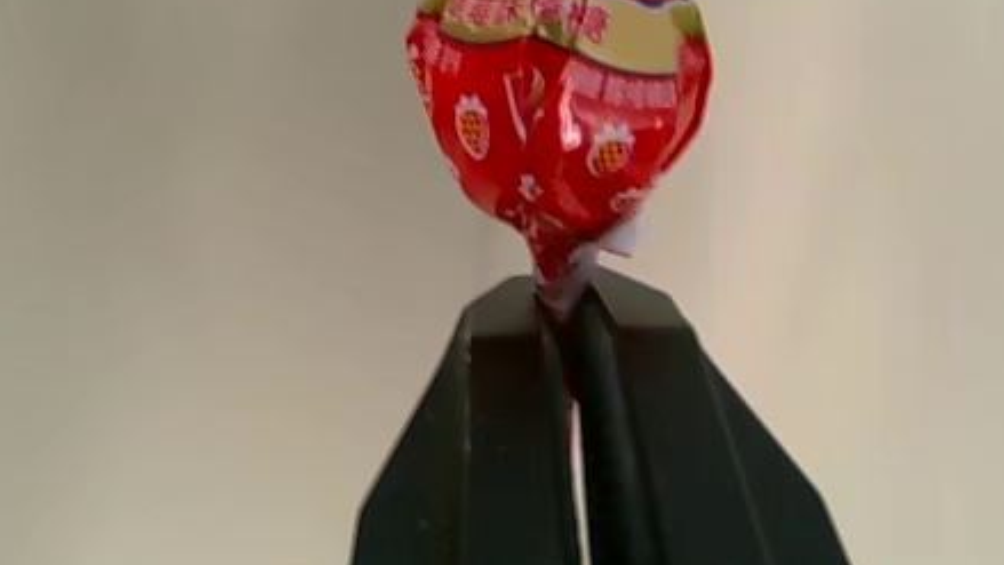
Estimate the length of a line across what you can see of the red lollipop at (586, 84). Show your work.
Real size ≈ 2.8 cm
Endpoints: (447, 157), (703, 24)
Apparent size = sqrt((703 - 447)^2 + (157 - 24)^2) = 288 px
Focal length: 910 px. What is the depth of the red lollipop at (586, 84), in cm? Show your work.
Distance from the camera = focal length * real size / apparent size = 910 * 2.8 / 288 = 8.8 cm
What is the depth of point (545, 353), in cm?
7.8
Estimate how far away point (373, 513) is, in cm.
6.6
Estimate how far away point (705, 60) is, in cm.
8.9
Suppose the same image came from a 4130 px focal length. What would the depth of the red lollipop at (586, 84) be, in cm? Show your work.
Distance from the camera = focal length * real size / apparent size = 4130 * 2.8 / 288 = 40.2 cm
